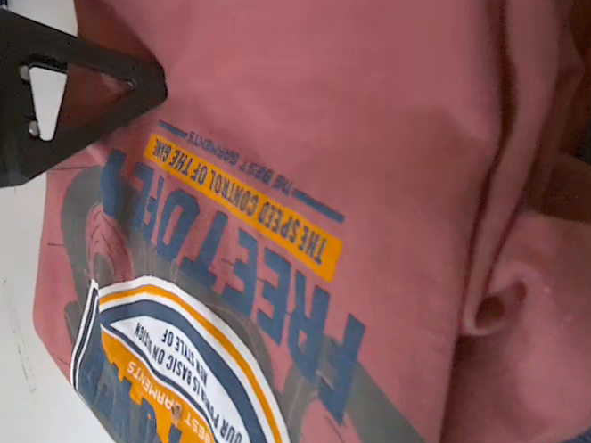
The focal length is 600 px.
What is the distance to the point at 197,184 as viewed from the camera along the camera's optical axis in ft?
0.717

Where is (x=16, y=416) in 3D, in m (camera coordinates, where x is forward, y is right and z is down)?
(0.418, -0.209, 0.137)

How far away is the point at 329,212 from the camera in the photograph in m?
0.170

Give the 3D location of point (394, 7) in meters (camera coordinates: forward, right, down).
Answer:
(0.155, 0.023, -0.050)

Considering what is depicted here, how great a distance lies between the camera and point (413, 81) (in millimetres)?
152

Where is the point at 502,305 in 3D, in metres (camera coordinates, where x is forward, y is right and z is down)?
(0.146, 0.046, 0.018)

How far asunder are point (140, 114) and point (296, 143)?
0.292 ft

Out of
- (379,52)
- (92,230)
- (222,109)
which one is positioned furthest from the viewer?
(92,230)

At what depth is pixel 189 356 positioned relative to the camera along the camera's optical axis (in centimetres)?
21.7

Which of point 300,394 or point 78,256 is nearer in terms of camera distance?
point 300,394

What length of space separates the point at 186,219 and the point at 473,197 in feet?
0.370

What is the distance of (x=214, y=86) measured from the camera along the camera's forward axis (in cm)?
21.1

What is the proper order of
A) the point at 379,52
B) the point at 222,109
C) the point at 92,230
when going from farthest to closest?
1. the point at 92,230
2. the point at 222,109
3. the point at 379,52

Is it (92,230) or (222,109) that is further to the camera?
(92,230)

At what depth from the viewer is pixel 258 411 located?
0.188 metres

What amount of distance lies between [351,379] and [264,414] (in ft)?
0.130

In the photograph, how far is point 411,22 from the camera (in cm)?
15.2

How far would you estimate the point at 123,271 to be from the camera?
25.3cm

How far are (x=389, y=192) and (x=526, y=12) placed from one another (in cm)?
4.7

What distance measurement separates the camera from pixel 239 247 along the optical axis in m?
0.198

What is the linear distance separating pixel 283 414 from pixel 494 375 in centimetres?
6.0

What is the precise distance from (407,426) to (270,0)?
12.1cm
